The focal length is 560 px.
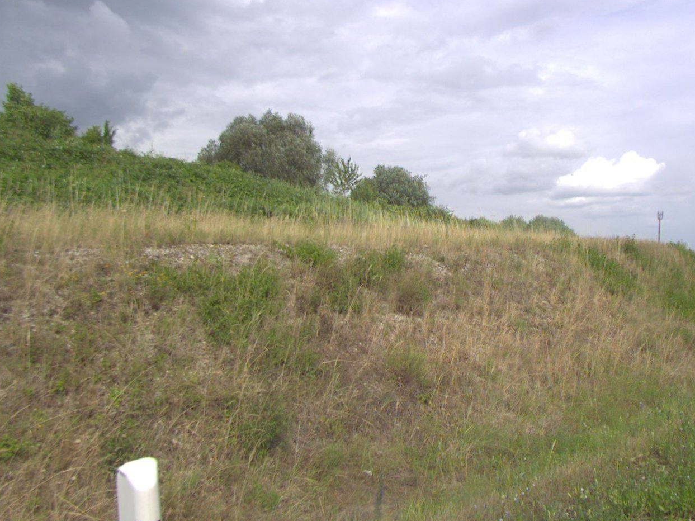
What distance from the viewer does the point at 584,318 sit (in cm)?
1081

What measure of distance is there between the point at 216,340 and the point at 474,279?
566 cm

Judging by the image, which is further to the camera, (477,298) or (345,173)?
(345,173)

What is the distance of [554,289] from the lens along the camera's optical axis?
37.5 ft

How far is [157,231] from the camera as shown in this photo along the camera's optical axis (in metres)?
8.45

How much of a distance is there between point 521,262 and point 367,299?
5648 mm

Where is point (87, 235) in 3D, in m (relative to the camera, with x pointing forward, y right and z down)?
(7.52, -3.37, -0.32)

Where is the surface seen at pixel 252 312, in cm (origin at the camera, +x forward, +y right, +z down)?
(654, -109, 58)

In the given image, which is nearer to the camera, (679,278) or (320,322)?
(320,322)

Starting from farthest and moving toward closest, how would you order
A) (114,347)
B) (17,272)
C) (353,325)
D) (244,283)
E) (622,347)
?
1. (622,347)
2. (353,325)
3. (244,283)
4. (17,272)
5. (114,347)

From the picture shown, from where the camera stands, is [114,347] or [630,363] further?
[630,363]

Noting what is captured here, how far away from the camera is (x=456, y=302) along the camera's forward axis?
9.10 m

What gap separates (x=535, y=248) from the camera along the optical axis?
541 inches

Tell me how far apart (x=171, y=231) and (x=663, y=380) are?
26.7 ft

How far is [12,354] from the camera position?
5131 millimetres

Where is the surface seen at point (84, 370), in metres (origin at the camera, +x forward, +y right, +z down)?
(5.15, -2.35, 0.95)

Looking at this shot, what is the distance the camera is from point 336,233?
9754mm

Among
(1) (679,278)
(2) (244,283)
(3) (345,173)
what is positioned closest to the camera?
(2) (244,283)

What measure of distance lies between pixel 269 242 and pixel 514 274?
17.2 ft

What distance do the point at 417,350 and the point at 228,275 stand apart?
8.32 feet

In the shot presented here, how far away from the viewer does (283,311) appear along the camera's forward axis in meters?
6.93

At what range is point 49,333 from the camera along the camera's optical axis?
5.40 meters

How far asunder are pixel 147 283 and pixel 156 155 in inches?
810
